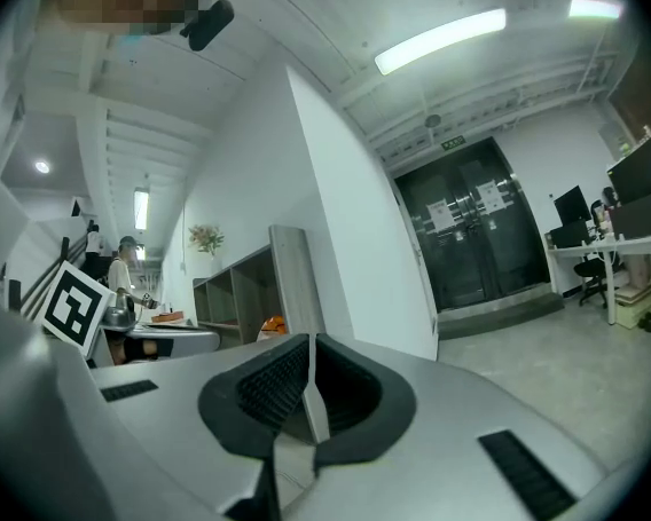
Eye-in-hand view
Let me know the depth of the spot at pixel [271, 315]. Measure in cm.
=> roughly 66.2 cm
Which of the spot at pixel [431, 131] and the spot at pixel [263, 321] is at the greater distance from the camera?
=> the spot at pixel [431, 131]
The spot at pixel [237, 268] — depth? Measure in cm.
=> roughly 58.5 cm
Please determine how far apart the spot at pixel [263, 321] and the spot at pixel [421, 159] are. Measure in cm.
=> roughly 341.8 cm
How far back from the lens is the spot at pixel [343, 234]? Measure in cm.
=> roughly 56.1 cm
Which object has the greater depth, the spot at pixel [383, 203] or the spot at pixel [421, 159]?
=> the spot at pixel [421, 159]
